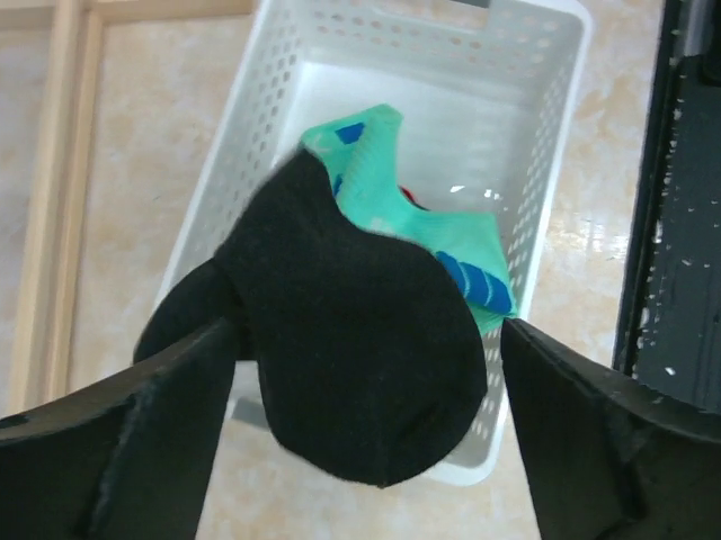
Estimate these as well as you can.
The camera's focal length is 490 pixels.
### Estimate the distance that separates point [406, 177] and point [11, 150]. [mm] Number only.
333

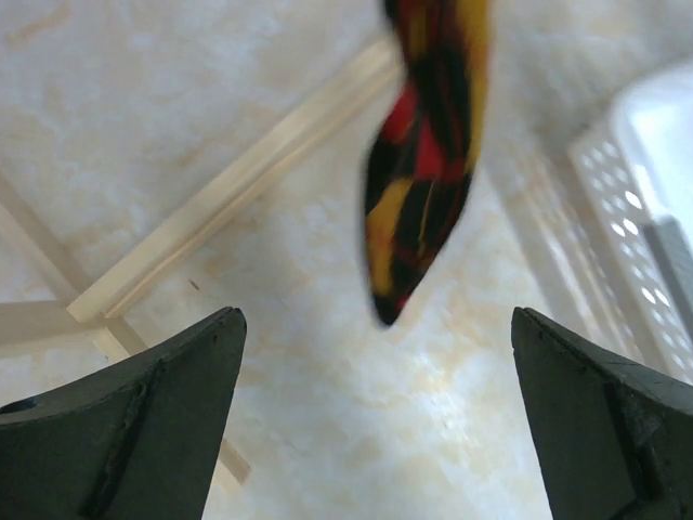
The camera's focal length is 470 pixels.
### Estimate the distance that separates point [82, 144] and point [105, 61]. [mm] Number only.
57

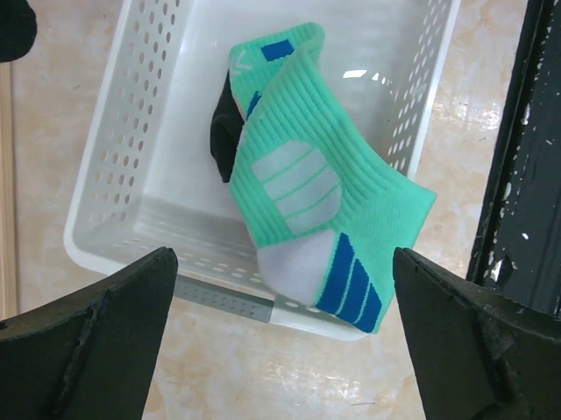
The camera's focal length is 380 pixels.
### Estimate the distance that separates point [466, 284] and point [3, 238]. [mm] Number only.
360

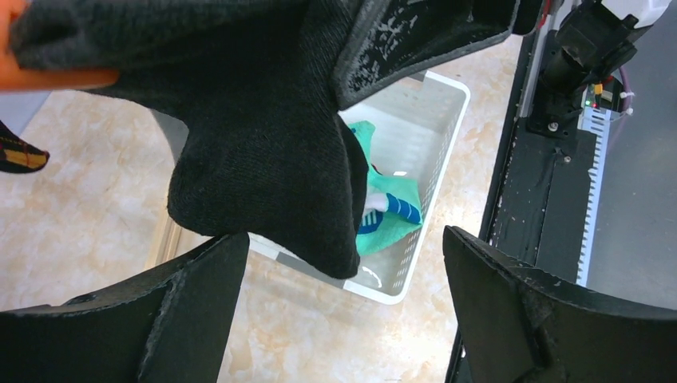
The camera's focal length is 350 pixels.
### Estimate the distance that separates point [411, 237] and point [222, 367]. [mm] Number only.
281

